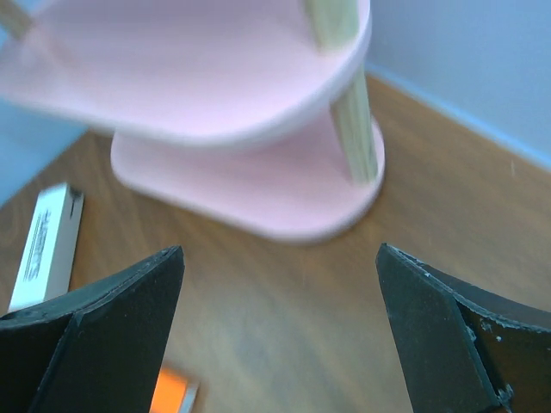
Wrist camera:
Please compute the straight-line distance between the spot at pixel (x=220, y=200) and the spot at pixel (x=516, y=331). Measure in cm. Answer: 35.2
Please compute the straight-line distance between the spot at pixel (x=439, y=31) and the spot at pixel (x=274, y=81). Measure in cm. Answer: 22.5
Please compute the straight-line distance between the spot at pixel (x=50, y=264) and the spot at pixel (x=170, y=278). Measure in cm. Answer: 39.4
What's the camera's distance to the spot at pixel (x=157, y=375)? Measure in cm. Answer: 12.0
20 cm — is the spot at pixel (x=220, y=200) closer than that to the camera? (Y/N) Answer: N.
